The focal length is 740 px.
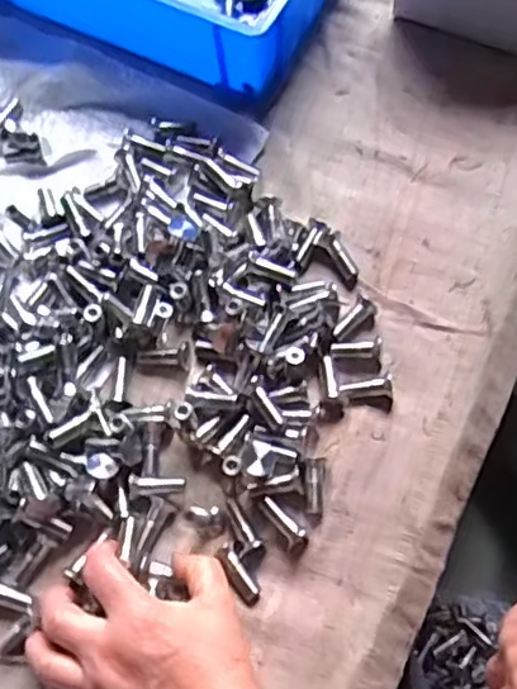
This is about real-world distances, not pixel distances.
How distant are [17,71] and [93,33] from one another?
0.237 ft

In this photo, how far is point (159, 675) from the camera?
0.379 m

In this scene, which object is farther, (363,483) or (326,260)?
(326,260)

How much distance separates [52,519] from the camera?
457 mm

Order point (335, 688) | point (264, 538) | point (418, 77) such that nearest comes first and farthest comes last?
point (335, 688)
point (264, 538)
point (418, 77)

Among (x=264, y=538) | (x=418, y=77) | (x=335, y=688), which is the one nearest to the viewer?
(x=335, y=688)

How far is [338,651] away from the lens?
0.421m

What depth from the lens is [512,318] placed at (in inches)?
20.35

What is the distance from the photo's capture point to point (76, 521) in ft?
1.510

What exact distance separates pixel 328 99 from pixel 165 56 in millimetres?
142

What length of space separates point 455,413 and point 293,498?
0.122 meters

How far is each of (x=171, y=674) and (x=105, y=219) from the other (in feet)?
1.062

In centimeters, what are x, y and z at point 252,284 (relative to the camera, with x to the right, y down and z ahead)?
(-0.3, -4.2, 51.6)

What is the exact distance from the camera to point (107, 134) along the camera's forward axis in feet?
1.945

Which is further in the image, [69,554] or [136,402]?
[136,402]

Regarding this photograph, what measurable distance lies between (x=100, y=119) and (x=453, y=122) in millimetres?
280

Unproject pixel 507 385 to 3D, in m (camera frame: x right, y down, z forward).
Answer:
(0.175, 0.029, 0.510)

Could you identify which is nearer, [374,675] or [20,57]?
[374,675]

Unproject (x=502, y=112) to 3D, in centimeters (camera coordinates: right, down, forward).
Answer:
(19.4, -18.4, 58.4)

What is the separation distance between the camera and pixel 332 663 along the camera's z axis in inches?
16.50

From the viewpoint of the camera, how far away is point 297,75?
1.995 feet

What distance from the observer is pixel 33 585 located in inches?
17.77

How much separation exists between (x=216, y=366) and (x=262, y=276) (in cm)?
7.1
